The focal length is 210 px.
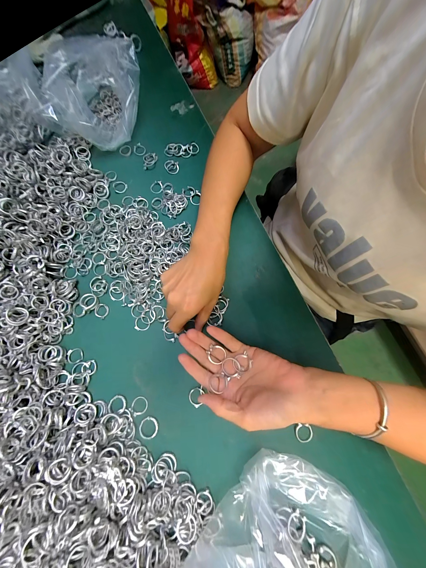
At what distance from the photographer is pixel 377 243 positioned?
0.192 metres

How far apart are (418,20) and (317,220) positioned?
5.52 inches

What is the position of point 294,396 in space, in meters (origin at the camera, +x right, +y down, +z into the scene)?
(0.079, 0.110, 0.202)

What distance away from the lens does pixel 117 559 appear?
212 mm

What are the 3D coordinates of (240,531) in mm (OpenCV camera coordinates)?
(31, 280, 233)

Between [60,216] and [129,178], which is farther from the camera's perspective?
[129,178]

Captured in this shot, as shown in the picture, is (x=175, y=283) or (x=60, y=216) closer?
(x=175, y=283)

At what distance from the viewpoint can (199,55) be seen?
1.380 metres

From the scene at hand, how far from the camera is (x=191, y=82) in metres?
1.405

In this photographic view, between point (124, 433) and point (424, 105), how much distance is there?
0.418 m

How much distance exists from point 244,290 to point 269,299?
39 mm

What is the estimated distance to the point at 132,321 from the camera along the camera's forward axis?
0.302m

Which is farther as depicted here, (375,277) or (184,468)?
(184,468)

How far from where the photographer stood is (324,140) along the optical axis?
0.663 ft

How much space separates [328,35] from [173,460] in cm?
45.6

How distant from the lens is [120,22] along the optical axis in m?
0.422

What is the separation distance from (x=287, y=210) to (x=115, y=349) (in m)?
0.369

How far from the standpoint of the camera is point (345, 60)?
0.563ft

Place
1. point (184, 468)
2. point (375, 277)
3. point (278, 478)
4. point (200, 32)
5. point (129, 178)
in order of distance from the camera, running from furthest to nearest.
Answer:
1. point (200, 32)
2. point (129, 178)
3. point (184, 468)
4. point (278, 478)
5. point (375, 277)

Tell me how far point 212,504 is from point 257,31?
2.176 m

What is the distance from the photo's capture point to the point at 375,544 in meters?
0.209

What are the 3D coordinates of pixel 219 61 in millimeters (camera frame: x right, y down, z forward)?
(45, -1540, 1429)

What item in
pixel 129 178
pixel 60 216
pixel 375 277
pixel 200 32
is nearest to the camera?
pixel 375 277
